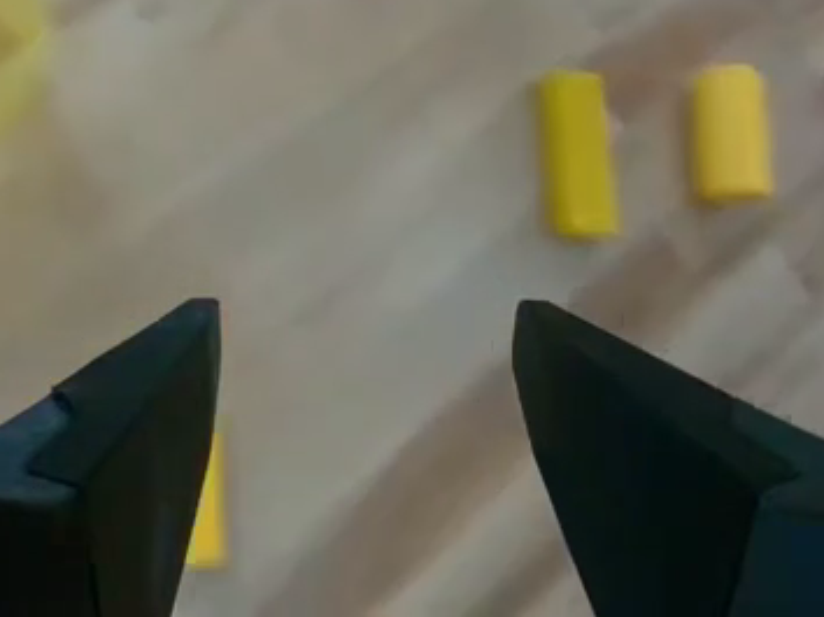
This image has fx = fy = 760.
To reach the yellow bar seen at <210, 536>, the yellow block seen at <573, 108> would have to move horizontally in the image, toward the left.
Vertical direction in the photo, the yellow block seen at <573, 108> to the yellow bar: down.
